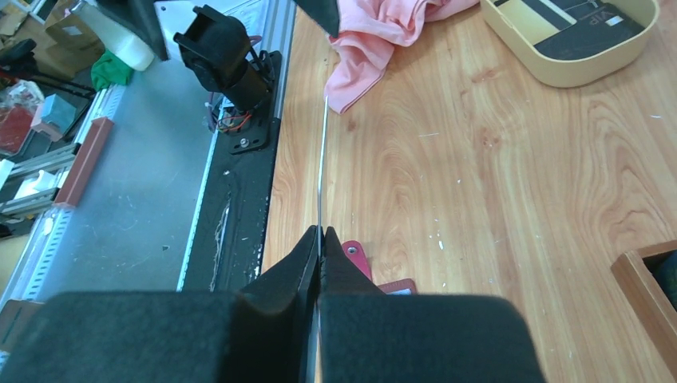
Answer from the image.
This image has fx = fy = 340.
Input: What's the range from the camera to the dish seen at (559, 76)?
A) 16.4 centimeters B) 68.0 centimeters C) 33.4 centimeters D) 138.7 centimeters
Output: C)
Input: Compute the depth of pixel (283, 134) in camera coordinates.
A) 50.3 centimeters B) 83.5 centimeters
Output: A)
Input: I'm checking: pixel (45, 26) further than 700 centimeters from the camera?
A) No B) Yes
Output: A)
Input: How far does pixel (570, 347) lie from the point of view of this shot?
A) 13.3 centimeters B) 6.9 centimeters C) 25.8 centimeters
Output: C)
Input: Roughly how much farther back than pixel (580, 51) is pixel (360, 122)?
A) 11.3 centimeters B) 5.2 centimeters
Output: A)
